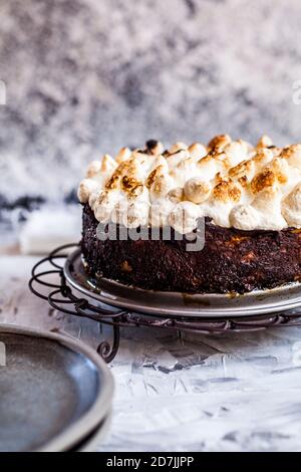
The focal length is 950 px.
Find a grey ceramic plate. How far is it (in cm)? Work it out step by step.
Pixel: (95, 437)
Edges: (81, 451), (110, 414)
Apparent span = sqrt((110 - 81)**2 + (451 - 414)**2) = 47 px
Physical span ~ 3.4 cm
Distance = focal length * physical span / apparent span = 950 * 3.4 / 47 = 68.7 cm
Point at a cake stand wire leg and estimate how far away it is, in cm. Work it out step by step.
Pixel: (109, 347)
Edges: (104, 361), (118, 326)
Apparent span = sqrt((118 - 104)**2 + (361 - 326)**2) = 38 px
Physical span ~ 3.4 cm
Distance = focal length * physical span / apparent span = 950 * 3.4 / 38 = 85.0 cm
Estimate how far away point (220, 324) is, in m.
0.842
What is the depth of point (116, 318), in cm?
87.4
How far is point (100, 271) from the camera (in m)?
0.938
